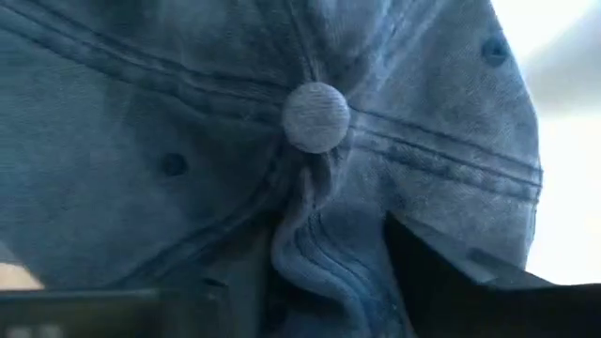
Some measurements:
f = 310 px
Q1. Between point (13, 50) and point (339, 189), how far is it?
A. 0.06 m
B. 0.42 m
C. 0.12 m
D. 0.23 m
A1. C

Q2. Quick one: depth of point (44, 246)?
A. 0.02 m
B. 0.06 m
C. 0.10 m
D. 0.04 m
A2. C

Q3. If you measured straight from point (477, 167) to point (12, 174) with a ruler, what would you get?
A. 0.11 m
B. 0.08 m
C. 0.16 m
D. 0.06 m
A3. C

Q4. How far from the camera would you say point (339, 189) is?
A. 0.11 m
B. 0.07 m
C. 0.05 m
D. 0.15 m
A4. A

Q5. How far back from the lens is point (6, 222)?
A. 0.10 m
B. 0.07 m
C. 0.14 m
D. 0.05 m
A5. A

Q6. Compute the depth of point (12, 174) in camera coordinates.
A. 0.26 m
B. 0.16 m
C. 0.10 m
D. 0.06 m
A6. C

